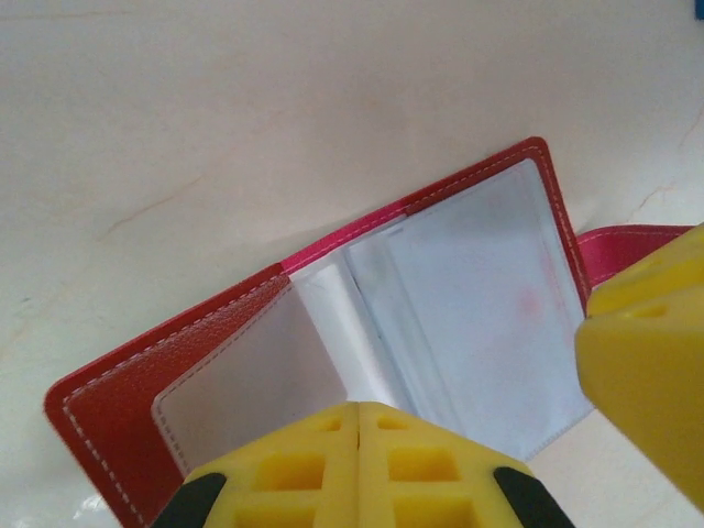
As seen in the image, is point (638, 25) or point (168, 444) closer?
point (168, 444)

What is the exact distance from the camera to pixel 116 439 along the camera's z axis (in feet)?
0.341

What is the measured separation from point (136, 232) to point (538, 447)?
6.05 inches

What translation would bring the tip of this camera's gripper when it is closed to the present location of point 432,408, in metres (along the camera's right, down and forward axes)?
(0.024, 0.011, 0.044)

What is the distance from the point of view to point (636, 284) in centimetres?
8.3

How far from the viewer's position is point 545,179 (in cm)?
15.1

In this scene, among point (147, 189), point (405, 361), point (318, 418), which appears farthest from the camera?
point (405, 361)

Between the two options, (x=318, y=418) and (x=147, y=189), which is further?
(x=147, y=189)

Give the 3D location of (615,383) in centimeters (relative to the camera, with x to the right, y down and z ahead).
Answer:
(4.2, 1.9, 6.8)

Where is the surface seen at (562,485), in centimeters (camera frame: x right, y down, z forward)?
(8.3, 8.8, 16.9)

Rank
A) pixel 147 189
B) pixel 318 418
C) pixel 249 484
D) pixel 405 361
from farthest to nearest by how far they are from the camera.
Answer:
pixel 405 361 > pixel 147 189 > pixel 318 418 > pixel 249 484

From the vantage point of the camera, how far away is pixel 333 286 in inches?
4.84

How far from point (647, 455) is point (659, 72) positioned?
17.0 centimetres

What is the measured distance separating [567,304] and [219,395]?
0.404ft

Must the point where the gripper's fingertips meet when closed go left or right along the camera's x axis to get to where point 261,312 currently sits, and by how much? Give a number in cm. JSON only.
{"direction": "left", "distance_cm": 2.6}

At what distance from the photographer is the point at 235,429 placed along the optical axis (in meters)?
0.114

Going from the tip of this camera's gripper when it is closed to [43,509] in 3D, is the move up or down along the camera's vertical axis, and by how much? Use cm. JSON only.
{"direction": "down", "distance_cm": 2.4}

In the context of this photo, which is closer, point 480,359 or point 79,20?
point 79,20

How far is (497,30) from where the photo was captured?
141mm

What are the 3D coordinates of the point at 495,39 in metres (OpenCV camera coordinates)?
(0.047, -0.074, 0.141)

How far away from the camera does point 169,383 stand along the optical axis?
108mm

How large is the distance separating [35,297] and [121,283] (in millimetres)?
18

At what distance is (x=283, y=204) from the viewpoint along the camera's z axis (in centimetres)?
11.9

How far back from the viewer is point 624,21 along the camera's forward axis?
16.2cm

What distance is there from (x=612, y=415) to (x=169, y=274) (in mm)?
99

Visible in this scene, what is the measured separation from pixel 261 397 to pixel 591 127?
0.149 meters

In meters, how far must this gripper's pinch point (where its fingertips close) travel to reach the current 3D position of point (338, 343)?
0.033
